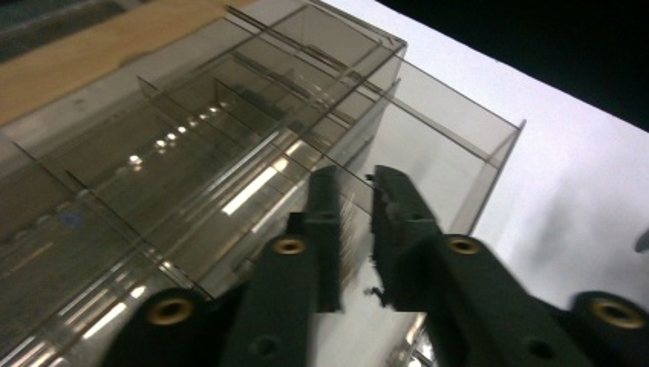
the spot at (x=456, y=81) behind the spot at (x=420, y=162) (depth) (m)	0.066
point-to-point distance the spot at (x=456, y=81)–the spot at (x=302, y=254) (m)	0.321
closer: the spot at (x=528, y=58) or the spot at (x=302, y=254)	spot at (x=302, y=254)
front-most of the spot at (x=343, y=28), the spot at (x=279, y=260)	spot at (x=279, y=260)
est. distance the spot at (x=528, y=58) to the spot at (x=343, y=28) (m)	0.348
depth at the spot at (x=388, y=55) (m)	0.164
